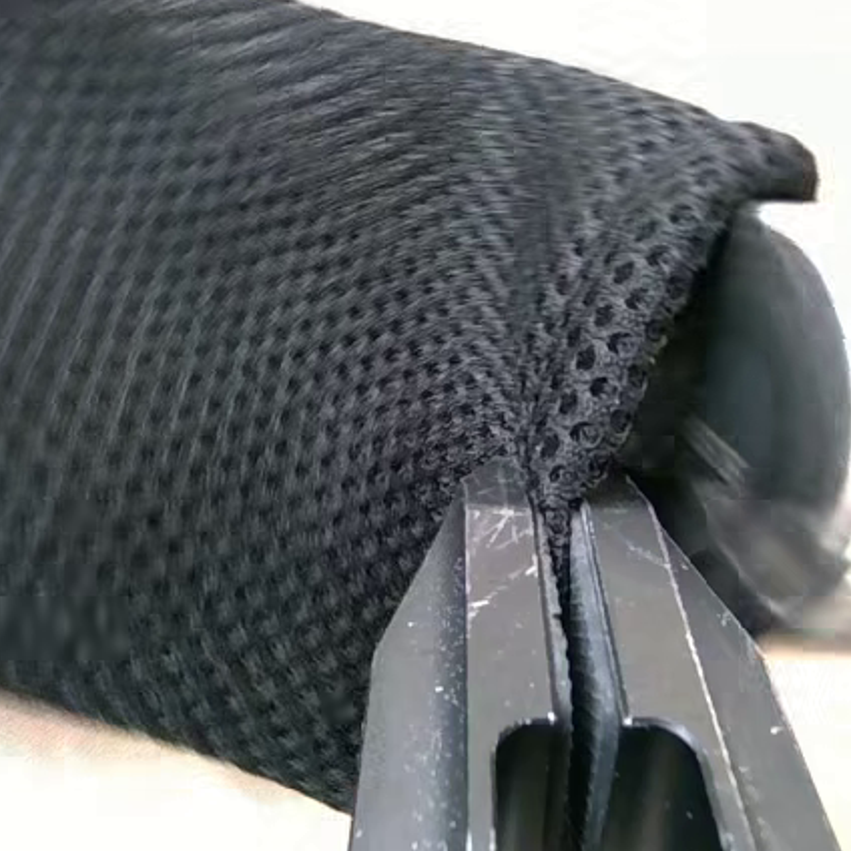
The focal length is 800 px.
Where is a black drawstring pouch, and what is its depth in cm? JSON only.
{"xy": [211, 338], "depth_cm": 10.5}
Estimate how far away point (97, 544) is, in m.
0.10
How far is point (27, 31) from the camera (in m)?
0.10
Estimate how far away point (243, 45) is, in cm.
10.8
